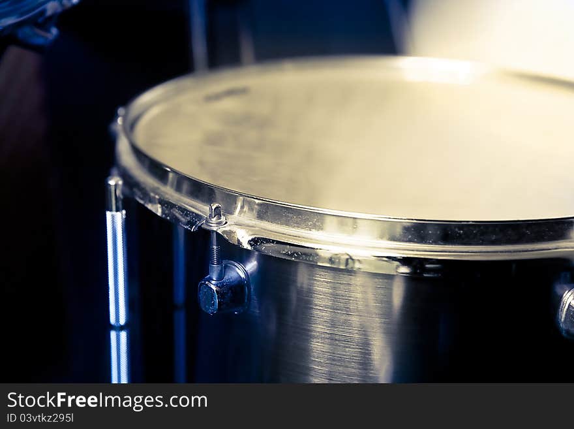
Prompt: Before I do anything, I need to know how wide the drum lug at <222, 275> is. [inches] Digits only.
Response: 1.1

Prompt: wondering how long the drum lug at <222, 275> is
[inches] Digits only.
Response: 2.4

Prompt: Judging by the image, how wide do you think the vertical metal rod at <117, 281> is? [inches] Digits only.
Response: 0.5

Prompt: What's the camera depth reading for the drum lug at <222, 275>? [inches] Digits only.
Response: 22.8

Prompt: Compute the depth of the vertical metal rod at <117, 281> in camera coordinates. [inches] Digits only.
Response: 25.0

